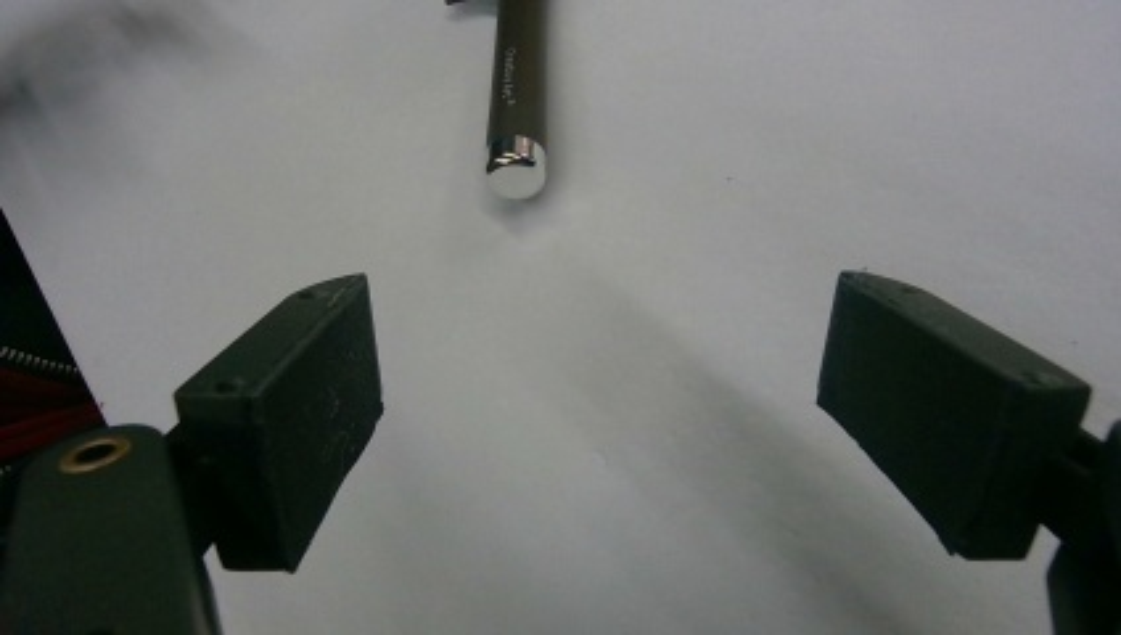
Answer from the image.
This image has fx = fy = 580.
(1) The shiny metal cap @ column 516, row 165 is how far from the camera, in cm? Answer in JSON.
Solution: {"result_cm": 16.7}
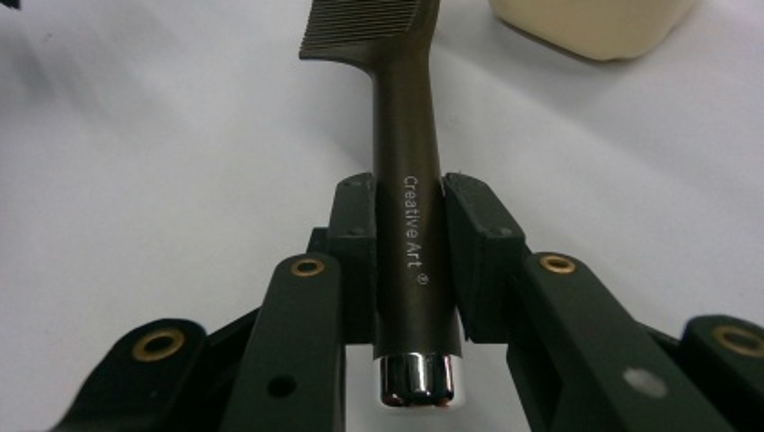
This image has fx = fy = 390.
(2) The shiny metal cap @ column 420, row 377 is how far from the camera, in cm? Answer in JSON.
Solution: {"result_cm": 7.0}
